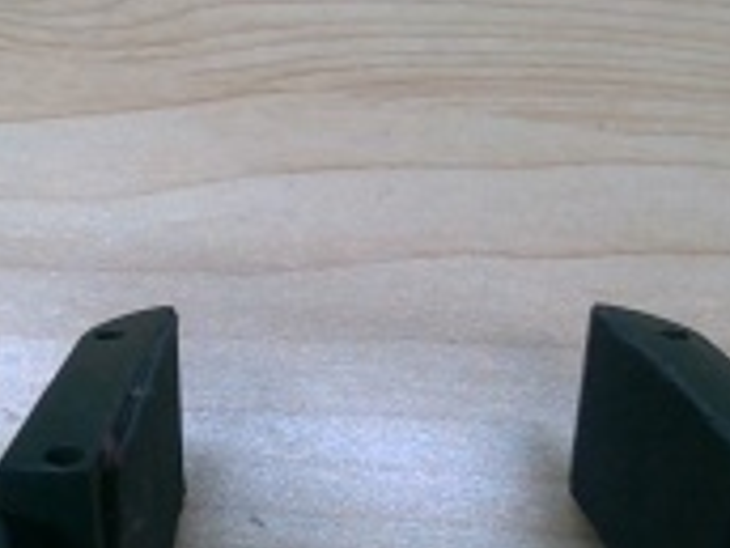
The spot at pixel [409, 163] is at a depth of 13.7 centimeters.
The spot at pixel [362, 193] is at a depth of 13.3 centimeters.
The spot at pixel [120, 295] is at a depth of 12.2 centimeters.
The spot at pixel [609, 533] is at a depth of 9.6 centimeters.
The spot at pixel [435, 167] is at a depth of 13.6 centimeters.
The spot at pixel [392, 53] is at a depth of 14.9 centimeters.
